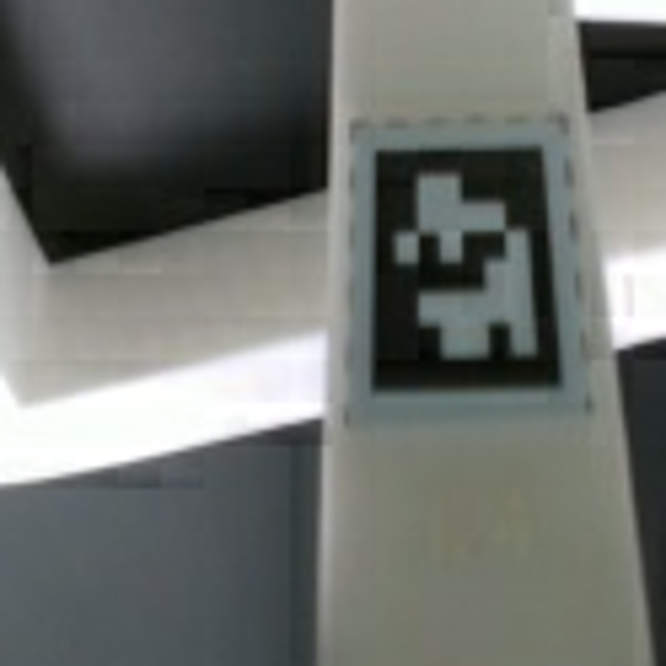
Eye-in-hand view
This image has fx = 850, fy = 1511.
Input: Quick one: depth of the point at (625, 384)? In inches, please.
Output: 10.7
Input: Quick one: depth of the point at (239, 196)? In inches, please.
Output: 9.7
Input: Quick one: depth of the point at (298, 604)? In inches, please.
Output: 13.6
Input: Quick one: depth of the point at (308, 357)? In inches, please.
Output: 9.0
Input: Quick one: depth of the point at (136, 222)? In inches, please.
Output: 10.1
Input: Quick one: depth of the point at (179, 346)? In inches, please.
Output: 9.4
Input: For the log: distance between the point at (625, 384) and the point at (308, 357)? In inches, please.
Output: 4.4
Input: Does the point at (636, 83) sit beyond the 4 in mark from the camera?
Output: Yes
